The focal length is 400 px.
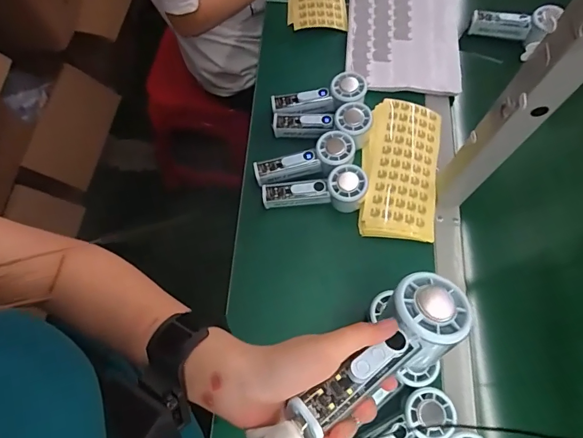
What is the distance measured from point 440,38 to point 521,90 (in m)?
0.42

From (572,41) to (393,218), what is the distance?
316 mm

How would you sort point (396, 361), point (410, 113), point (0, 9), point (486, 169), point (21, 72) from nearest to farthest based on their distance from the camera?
point (396, 361) < point (486, 169) < point (410, 113) < point (0, 9) < point (21, 72)

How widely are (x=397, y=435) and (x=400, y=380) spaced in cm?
6.1

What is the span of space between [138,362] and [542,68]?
413 mm

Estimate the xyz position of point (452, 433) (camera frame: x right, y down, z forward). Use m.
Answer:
(0.184, 0.246, 0.462)

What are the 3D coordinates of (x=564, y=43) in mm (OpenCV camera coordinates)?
(224, -144, 330)

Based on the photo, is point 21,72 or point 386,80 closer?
point 386,80

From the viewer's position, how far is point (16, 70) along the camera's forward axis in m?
1.20

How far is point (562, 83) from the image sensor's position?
36.4 cm

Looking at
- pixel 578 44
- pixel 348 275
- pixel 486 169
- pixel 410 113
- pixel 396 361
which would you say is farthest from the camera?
pixel 410 113

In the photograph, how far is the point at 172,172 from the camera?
4.882 feet

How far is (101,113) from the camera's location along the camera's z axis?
4.053 feet

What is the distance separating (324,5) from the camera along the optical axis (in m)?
0.77

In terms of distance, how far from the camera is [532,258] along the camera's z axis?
96.0 cm

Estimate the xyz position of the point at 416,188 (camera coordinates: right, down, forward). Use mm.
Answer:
(190, -46, 614)

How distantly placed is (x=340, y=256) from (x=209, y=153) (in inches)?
37.51

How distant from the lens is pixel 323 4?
771 mm

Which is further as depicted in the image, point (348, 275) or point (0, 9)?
point (0, 9)

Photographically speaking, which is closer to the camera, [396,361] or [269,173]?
[396,361]

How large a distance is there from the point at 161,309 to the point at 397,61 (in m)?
0.61

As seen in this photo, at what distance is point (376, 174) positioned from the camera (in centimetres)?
62.5

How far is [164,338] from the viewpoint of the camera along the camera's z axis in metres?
0.27
